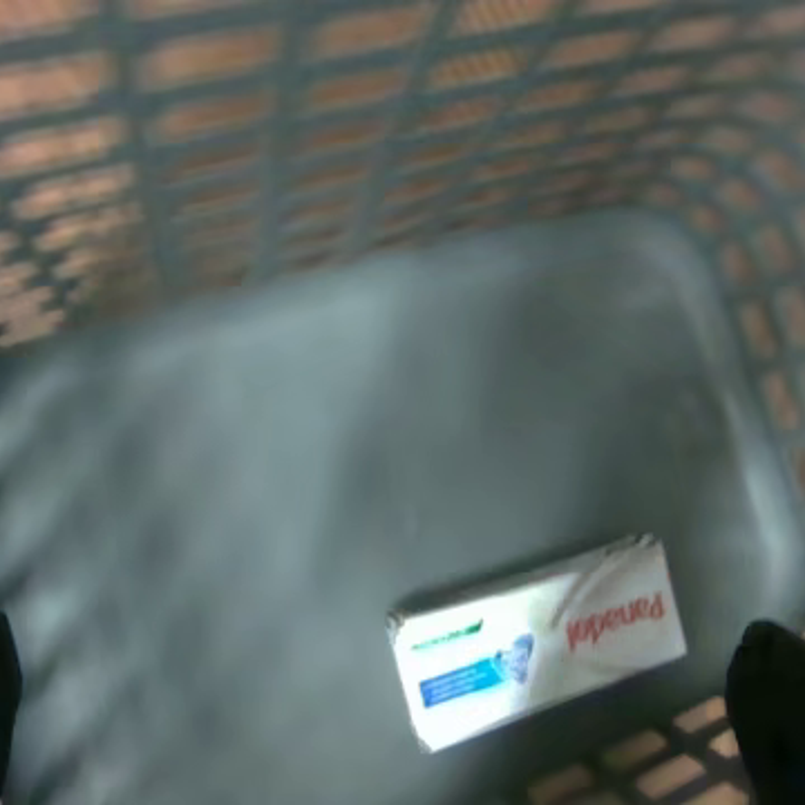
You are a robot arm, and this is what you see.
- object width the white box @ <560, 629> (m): 0.054
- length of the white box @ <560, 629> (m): 0.128
